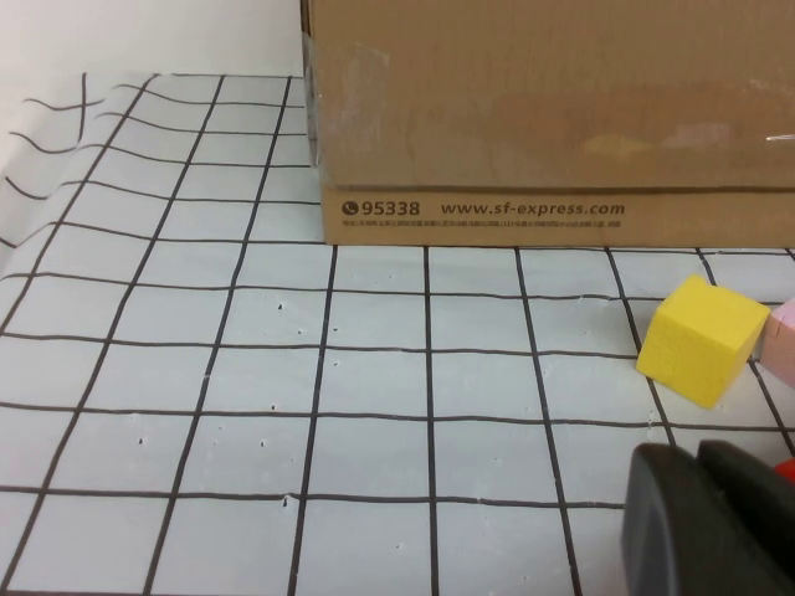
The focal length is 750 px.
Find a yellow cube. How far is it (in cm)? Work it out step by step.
Location: (704, 329)
Opposite edges: (674, 390), (725, 288)
Size in the image = √((725 - 674)² + (390 - 288)²) = 114 px
Real size ≈ 5.0 cm
Depth = focal length · real size / size in the image = 750 · 5.0 / 114 = 32.9 cm
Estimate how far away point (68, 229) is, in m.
0.42
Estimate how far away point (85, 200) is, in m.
0.45
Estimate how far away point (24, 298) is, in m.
0.38
